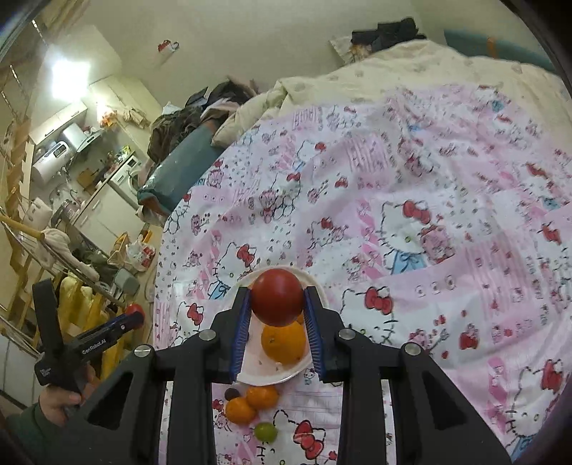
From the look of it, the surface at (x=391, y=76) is 0.67 m from the camera.
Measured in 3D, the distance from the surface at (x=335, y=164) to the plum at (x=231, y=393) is 0.47 m.
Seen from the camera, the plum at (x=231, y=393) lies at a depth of 0.27 m.
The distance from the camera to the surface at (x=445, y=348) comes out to 0.17 m.
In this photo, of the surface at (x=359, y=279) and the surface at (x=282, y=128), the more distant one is the surface at (x=282, y=128).
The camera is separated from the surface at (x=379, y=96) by 0.60 m.
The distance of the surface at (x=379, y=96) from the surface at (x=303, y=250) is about 0.65 m.
